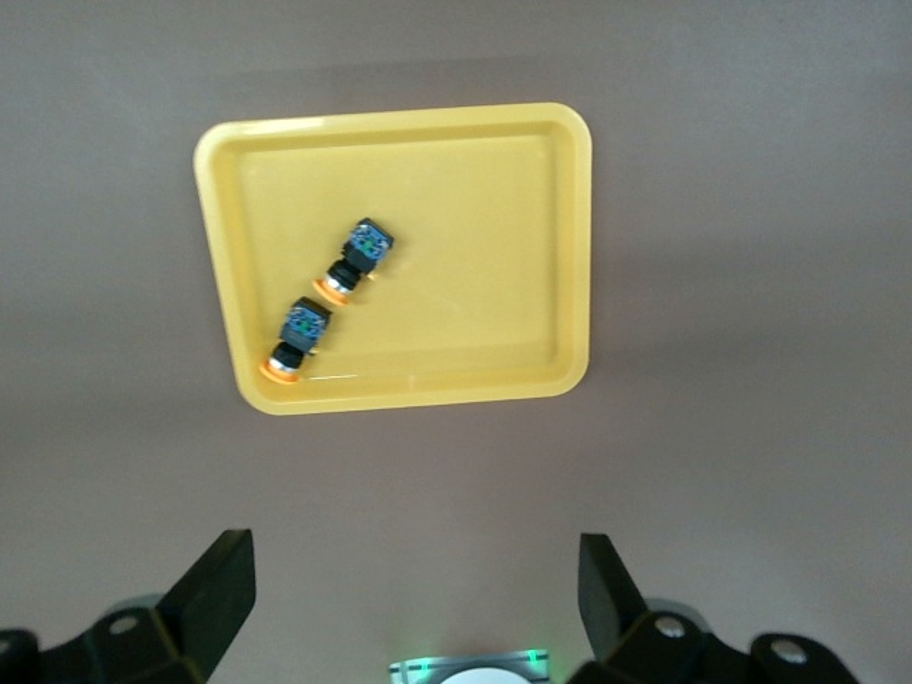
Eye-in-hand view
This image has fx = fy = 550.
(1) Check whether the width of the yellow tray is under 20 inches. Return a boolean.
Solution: true
